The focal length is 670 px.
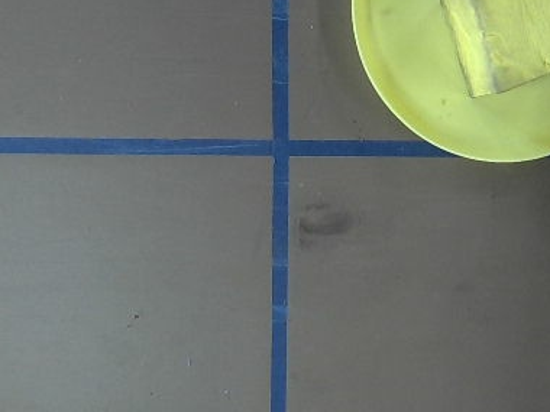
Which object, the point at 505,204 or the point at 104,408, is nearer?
the point at 505,204

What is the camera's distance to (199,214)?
0.42 meters

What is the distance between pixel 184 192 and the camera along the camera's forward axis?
423 mm

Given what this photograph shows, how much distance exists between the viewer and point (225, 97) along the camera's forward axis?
41.5 cm

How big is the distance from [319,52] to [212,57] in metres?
0.07

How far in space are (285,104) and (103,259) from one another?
151 mm

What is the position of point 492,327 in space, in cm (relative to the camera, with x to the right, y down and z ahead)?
(14.2, 7.9, 42.4)

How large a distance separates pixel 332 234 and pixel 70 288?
0.559ft

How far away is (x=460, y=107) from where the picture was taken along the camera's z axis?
15.98 inches

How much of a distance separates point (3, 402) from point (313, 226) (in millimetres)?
235

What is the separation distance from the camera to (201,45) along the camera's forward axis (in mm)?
413

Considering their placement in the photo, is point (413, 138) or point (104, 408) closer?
point (413, 138)

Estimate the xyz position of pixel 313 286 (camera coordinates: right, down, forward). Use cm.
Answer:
(2.5, 5.2, 42.6)

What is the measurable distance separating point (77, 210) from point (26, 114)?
0.07 meters

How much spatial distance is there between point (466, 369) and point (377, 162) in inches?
5.87

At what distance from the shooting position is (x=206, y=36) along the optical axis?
412 millimetres

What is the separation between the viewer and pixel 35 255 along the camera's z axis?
43.2 centimetres

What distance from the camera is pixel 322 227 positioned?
42.2cm

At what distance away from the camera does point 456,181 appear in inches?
16.33

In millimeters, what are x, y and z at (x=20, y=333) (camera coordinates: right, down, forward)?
(-164, 83, 439)
